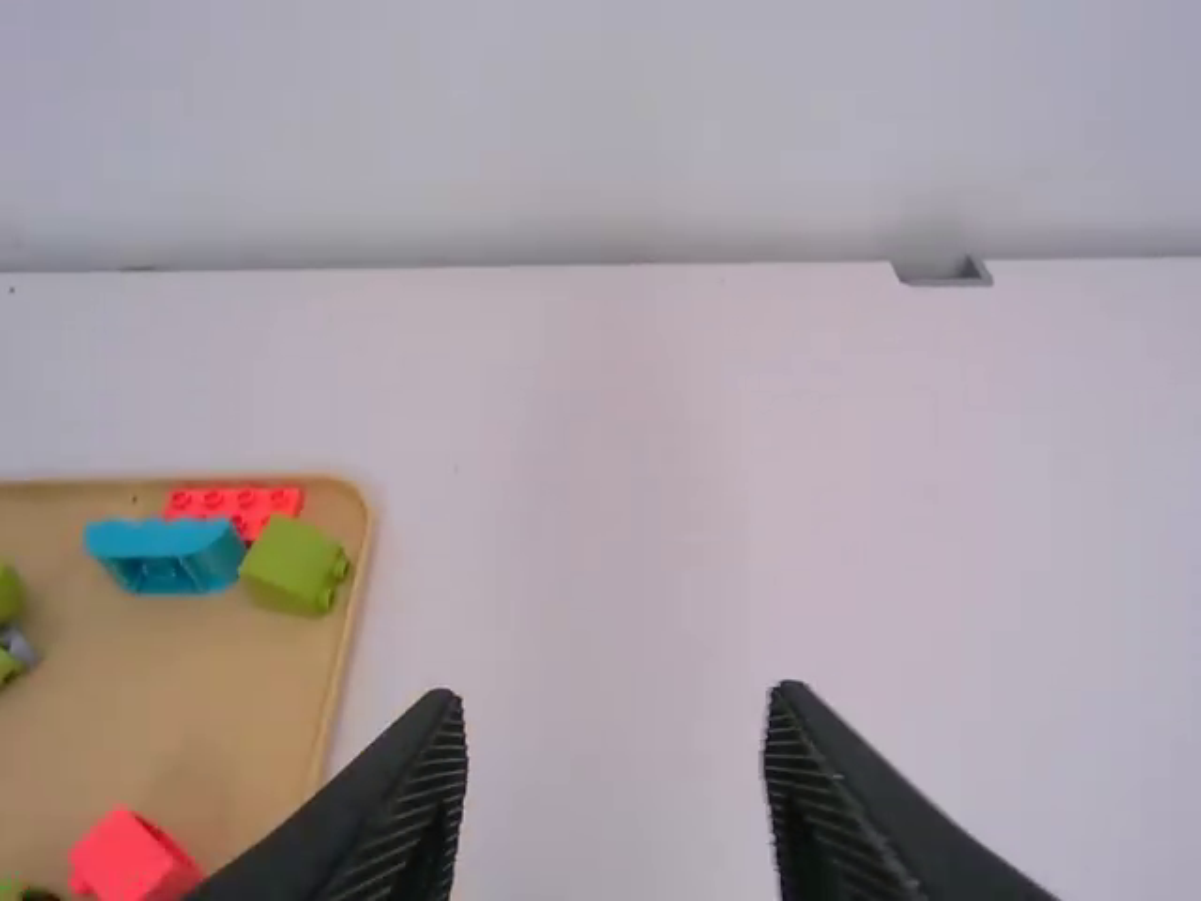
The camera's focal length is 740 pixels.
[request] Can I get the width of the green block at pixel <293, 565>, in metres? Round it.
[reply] 0.04
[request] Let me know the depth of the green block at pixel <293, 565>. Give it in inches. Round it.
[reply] 12
